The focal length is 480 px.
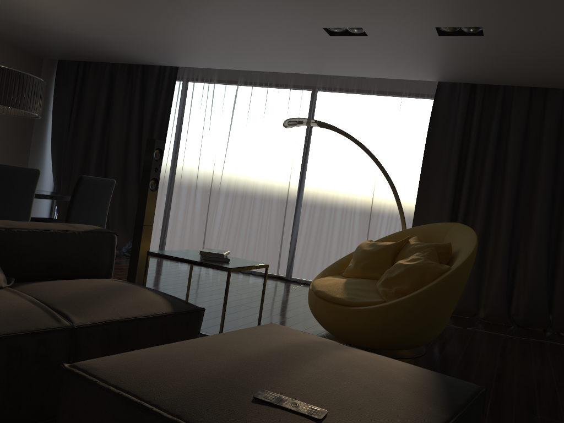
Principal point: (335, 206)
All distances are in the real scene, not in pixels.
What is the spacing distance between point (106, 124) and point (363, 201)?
381 centimetres

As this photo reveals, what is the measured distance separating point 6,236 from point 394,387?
2.01m

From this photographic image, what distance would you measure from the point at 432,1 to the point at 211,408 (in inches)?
120

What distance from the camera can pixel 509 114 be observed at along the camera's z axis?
17.1 ft

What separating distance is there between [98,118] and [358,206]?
150 inches

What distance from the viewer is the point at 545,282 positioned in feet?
16.5

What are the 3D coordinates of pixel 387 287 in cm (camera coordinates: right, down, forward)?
(36, 56, 336)

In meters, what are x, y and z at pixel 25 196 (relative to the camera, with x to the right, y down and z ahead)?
(-2.22, -0.07, 3.48)

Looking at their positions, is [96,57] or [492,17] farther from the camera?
[96,57]

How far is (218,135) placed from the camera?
21.2 feet

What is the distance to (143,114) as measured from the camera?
21.8 feet

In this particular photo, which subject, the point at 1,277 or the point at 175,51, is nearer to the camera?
the point at 1,277

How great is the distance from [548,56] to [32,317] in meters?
4.07

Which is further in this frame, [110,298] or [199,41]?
[199,41]

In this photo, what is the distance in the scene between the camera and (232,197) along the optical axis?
6.41 m

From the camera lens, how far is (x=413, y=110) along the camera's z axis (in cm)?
582

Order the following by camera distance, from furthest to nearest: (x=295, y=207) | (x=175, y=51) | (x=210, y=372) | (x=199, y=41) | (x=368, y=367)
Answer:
(x=295, y=207), (x=175, y=51), (x=199, y=41), (x=368, y=367), (x=210, y=372)

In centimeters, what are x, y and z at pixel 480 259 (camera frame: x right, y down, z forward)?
(156, 57, 522)

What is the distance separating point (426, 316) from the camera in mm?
3078

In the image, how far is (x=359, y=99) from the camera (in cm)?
597

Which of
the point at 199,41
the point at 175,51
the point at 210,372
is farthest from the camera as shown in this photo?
the point at 175,51

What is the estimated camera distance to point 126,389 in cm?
136

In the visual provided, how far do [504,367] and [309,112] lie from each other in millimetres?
3869
